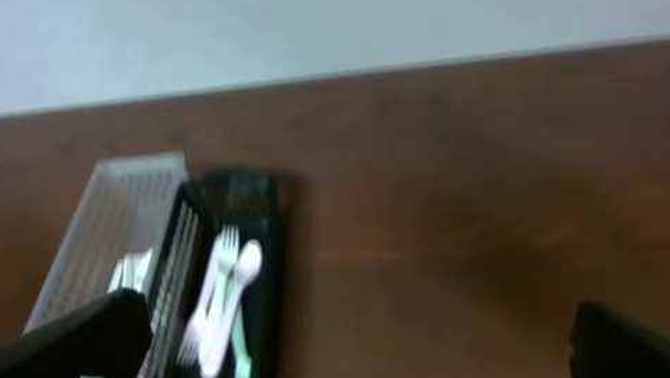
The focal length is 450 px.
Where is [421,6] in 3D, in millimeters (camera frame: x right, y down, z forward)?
(128, -270, 648)

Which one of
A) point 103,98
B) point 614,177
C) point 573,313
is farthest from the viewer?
point 103,98

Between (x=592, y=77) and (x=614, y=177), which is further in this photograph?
(x=592, y=77)

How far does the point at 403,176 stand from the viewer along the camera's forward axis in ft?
2.02

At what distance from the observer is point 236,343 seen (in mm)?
506

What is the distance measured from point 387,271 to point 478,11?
40.8cm

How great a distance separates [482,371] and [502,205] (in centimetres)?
20.3

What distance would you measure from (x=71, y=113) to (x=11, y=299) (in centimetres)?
35.3

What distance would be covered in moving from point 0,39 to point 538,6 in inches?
32.59

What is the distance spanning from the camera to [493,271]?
0.52 metres

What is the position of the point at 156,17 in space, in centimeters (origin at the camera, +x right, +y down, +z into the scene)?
(-26.6, -25.7, 67.4)

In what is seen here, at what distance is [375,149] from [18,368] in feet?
1.96

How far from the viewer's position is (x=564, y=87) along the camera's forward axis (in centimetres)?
65.6

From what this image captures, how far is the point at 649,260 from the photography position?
1.603ft

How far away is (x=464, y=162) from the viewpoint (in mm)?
609

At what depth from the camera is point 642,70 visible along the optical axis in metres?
0.65

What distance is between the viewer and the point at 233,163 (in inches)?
26.92

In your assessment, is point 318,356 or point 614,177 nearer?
point 318,356

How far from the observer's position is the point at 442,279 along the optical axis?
1.709ft

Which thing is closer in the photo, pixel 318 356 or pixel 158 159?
pixel 318 356

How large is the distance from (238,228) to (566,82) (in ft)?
1.72

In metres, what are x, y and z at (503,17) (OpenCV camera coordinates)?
(0.256, -0.260, 0.659)

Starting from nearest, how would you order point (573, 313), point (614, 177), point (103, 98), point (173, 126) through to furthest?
point (573, 313) → point (614, 177) → point (173, 126) → point (103, 98)
